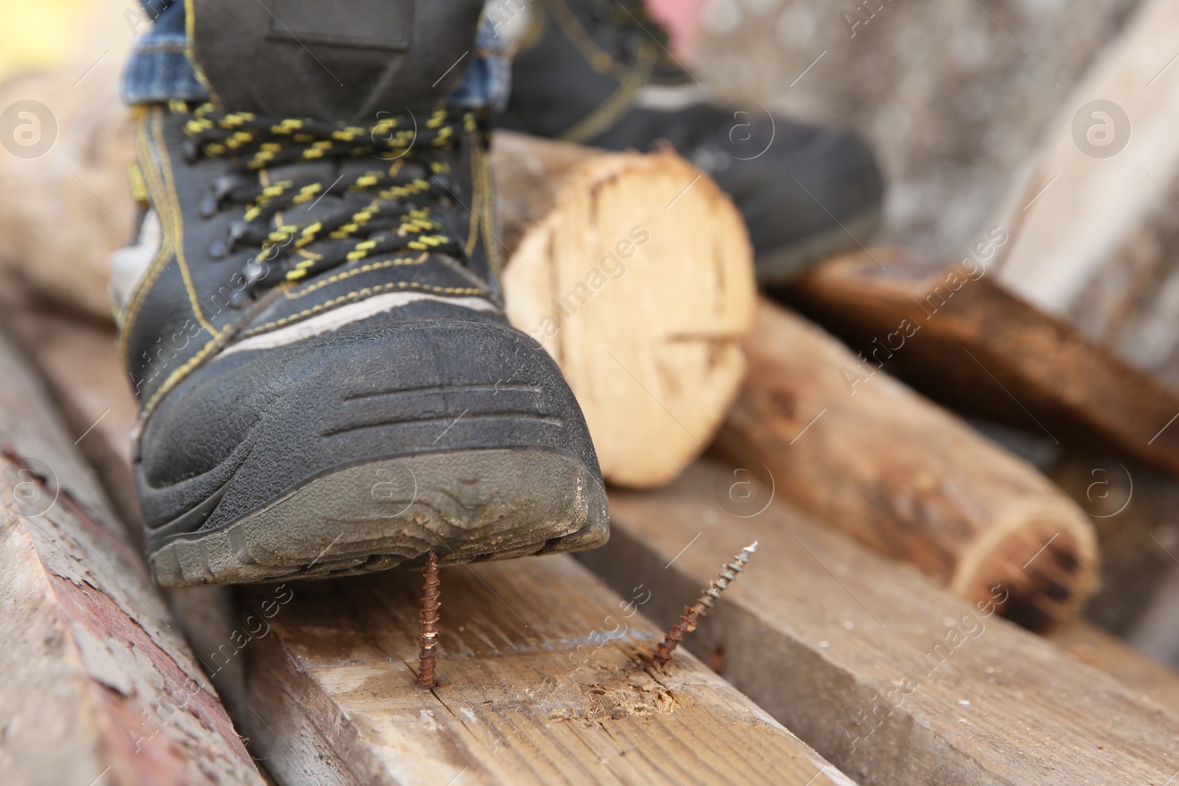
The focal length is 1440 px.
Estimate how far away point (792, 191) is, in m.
0.565
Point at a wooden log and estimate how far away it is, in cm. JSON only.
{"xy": [557, 228], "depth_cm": 46.1}
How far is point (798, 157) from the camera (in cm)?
57.0
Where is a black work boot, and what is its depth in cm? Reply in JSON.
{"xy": [333, 283], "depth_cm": 35.8}
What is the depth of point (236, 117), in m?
0.381
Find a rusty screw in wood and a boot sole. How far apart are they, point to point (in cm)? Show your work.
Rusty screw in wood: at (429, 625), depth ≈ 31.7 cm
Boot sole: at (402, 518), depth ≈ 31.2 cm
Offset across the image ≈ 2.5 cm
Depth offset = 31.7 - 31.2 = 0.5 cm
Distance = √(offset across the image² + depth offset²) = √(2.5² + 0.5²) = 2.5 cm
